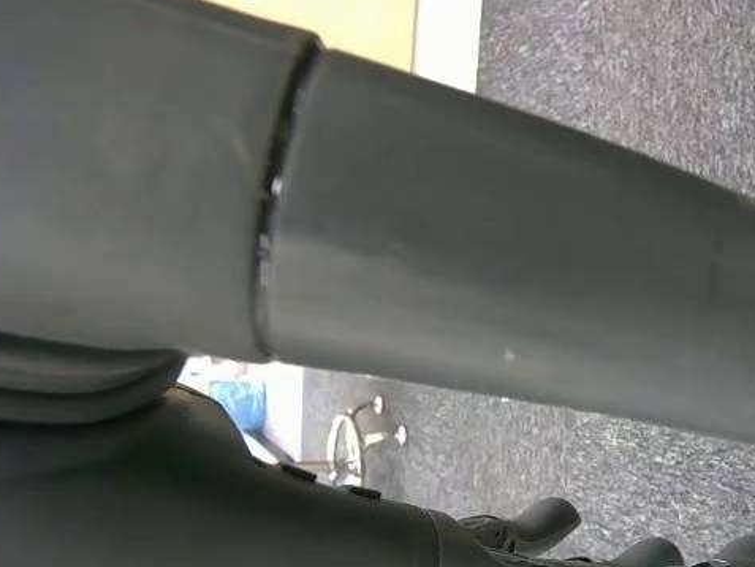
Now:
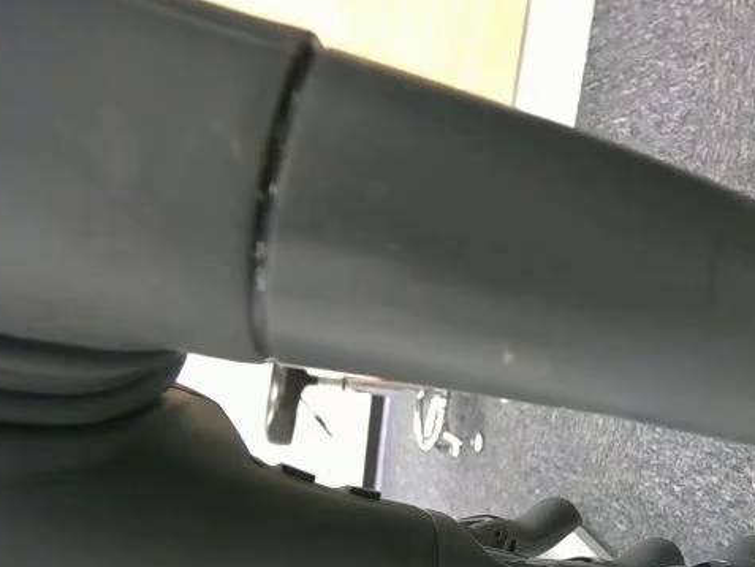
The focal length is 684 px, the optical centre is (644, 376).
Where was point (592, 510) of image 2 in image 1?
out of view
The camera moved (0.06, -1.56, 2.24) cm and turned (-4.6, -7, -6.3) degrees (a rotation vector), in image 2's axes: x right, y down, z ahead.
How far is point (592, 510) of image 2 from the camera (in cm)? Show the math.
In image 1: out of view, so can't triangulate
Depth by eye ≈ 118.1 cm
